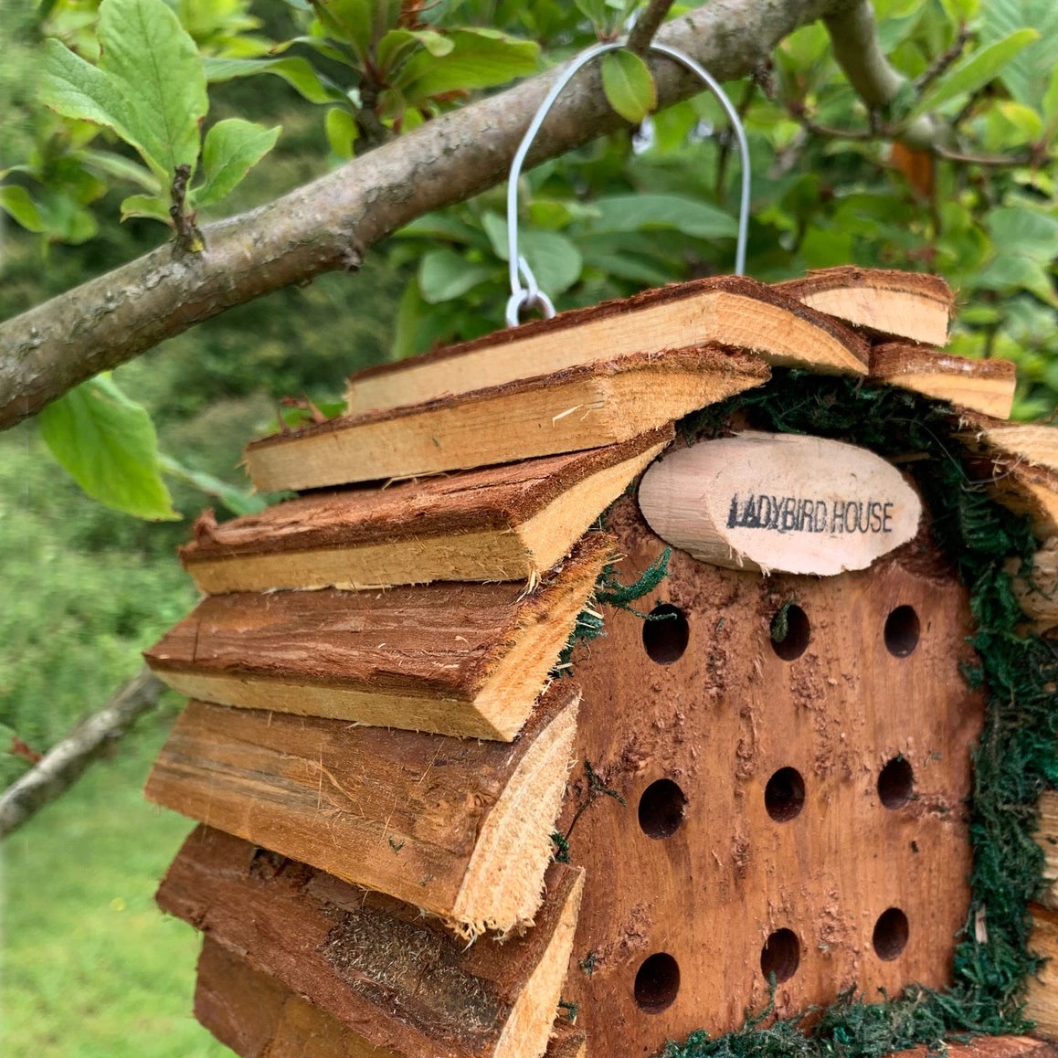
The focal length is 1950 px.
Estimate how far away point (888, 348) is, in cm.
31.7
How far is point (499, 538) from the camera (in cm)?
27.2
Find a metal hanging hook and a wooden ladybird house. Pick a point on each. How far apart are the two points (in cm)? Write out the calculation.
Metal hanging hook: pixel (525, 144), depth ~ 33.3 cm
Wooden ladybird house: pixel (653, 753), depth ~ 31.5 cm
Difference across the image ~ 10.6 cm
Depth difference = 33.3 - 31.5 = 1.8 cm
Distance = sqrt(difference across the image**2 + depth difference**2) = sqrt(10.6**2 + 1.8**2) = 10.8 cm
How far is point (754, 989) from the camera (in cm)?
33.5
